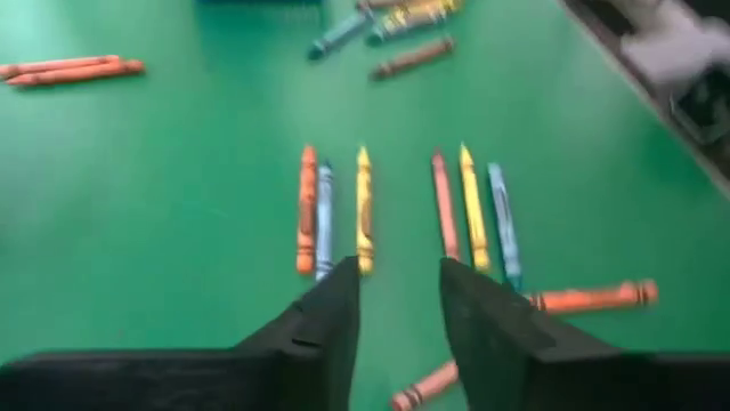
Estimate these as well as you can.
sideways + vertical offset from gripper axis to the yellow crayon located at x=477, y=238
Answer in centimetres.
5.4 right and 3.5 down
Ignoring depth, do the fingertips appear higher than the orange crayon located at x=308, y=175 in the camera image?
no
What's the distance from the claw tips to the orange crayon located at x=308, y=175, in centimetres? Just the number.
14.0
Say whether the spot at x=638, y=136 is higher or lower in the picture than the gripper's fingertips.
higher
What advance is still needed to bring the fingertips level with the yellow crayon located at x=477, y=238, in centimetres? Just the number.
10.2
